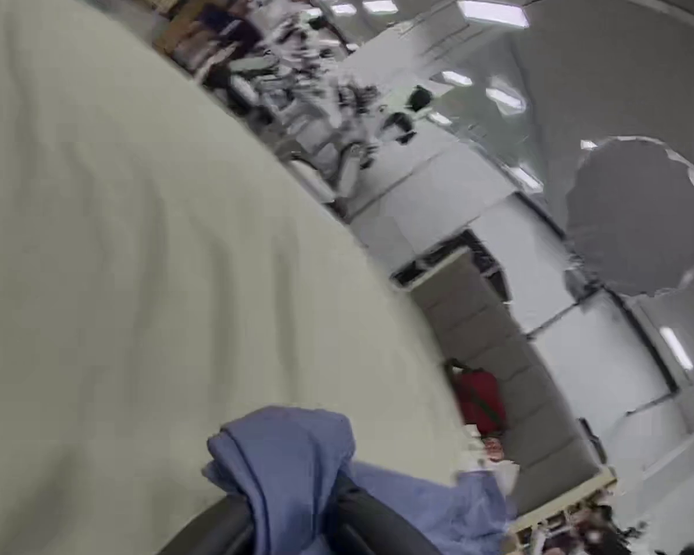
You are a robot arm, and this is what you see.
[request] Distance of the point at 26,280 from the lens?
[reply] About 0.119 meters.
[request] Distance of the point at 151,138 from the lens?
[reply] About 0.347 meters.
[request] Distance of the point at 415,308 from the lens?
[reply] About 1.521 meters.
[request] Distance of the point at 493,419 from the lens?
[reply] About 0.968 meters.
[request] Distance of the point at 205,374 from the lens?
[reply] About 0.201 meters.
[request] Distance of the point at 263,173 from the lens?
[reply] About 0.714 meters.
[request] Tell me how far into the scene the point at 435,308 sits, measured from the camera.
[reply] About 1.469 meters.
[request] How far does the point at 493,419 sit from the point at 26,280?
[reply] About 1.170 meters.
